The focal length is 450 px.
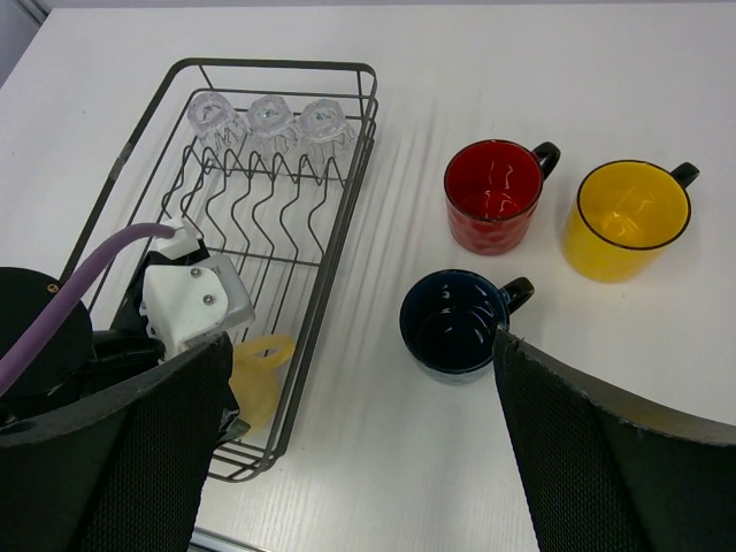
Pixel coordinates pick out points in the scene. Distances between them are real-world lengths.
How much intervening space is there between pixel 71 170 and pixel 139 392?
26.88 inches

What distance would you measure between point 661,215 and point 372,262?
0.906 feet

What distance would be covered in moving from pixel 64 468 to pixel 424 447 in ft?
1.252

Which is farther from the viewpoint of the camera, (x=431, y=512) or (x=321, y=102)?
(x=321, y=102)

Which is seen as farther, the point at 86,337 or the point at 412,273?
the point at 412,273

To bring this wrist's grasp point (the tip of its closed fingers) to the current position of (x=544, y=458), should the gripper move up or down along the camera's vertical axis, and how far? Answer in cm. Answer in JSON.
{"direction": "down", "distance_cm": 2.2}

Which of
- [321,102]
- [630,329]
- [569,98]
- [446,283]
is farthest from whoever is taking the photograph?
[569,98]

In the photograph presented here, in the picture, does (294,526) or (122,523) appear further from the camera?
(294,526)

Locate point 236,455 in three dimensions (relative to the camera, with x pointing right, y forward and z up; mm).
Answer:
(-127, 438, -175)

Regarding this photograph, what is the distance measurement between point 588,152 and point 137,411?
1.734 ft

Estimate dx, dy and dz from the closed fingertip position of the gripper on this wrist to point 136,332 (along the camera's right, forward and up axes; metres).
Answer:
(-0.138, 0.122, -0.013)

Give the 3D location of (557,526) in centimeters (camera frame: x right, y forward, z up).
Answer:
(4.2, 9.9, -5.5)

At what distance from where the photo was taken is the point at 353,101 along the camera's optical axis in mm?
586

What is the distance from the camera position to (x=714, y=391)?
1.264 ft

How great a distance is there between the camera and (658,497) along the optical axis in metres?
0.064

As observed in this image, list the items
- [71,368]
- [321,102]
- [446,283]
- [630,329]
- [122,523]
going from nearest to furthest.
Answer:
[122,523]
[71,368]
[446,283]
[630,329]
[321,102]

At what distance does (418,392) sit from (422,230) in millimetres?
175

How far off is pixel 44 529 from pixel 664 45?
693 millimetres

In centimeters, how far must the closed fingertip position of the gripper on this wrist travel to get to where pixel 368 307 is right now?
32.5

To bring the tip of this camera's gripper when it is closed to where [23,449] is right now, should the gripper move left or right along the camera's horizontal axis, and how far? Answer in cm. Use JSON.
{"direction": "left", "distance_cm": 4.4}

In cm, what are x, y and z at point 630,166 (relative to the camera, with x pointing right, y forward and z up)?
(23.2, 39.0, 9.7)

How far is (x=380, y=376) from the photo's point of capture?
44.4 cm

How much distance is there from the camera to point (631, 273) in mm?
410

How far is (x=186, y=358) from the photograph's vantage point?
116 millimetres

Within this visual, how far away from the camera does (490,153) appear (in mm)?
432

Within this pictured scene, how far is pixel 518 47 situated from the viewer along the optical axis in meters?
0.572

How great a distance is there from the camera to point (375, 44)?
62.0 centimetres
